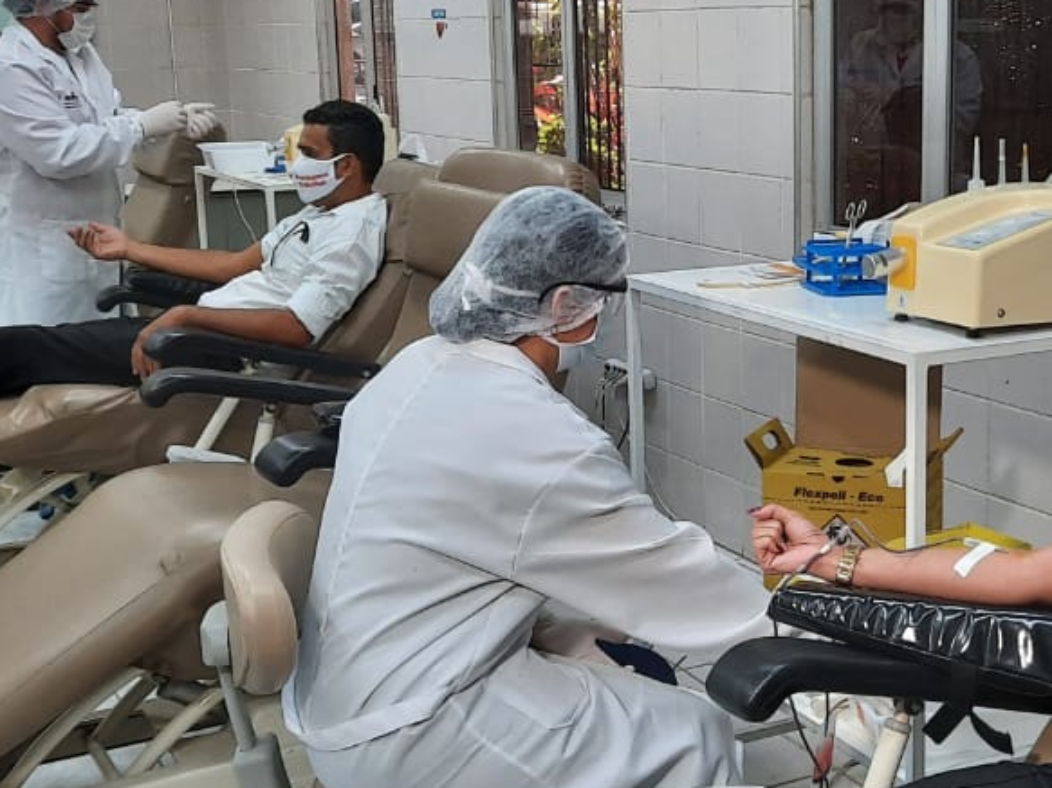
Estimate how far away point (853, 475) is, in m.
2.88
